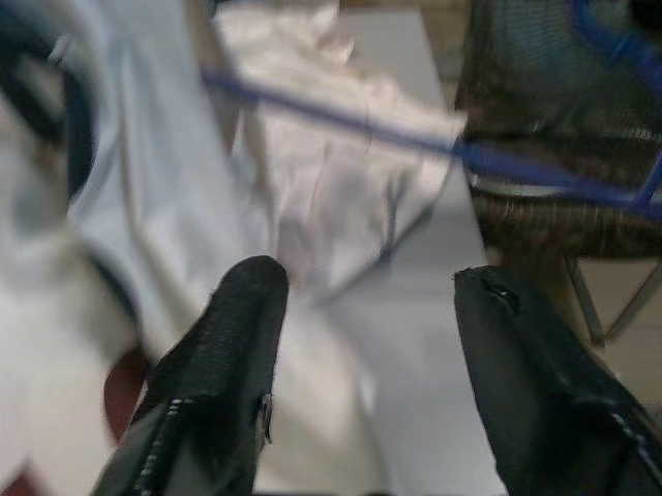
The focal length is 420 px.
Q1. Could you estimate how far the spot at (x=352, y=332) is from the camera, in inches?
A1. I'd estimate 9.0 in.

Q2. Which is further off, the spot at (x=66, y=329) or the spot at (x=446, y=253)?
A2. The spot at (x=446, y=253) is the farther one.

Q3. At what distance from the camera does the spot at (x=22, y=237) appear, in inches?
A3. Maybe 8.9 in.

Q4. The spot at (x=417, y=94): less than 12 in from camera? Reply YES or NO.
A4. NO

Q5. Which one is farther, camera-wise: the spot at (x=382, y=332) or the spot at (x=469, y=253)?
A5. I'd go with the spot at (x=469, y=253).

